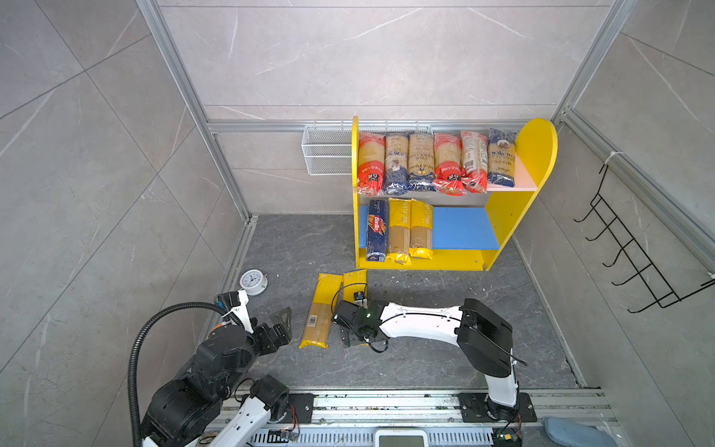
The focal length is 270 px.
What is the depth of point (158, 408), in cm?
39.1
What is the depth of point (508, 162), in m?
0.754
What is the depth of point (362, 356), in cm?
84.5
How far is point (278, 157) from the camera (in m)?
1.044
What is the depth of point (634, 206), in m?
0.688
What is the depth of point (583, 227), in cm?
84.8
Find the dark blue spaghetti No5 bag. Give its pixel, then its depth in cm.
(378, 220), 95.9 cm
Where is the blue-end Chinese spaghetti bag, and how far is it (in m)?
(422, 177), 0.704 m
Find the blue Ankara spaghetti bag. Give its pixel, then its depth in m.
(502, 143), 0.820 m
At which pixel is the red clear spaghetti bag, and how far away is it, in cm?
(371, 148), 79.4 cm
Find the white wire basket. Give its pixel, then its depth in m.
(327, 151), 0.907 m
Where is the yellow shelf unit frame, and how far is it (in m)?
(533, 162), 0.795 m
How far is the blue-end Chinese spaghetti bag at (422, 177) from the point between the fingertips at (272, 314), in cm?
50.2
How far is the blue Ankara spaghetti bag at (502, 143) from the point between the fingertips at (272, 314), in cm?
80.7
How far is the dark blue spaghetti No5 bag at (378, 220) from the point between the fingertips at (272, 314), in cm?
48.1
